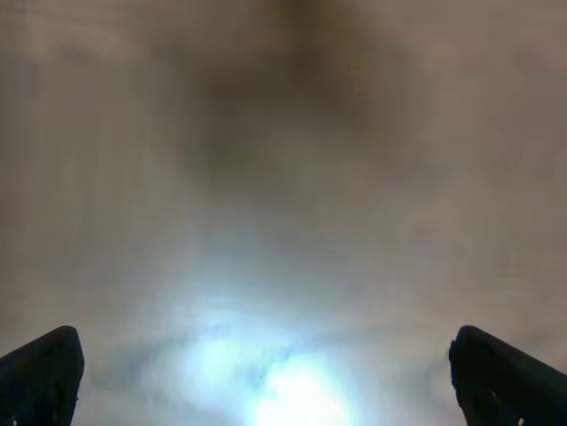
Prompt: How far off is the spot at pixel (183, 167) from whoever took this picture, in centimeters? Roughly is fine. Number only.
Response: 25

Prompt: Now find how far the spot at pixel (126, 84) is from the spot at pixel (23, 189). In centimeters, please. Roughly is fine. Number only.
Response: 10

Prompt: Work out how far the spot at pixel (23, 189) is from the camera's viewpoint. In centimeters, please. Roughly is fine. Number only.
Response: 25

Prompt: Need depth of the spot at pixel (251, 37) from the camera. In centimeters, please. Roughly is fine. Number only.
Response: 25

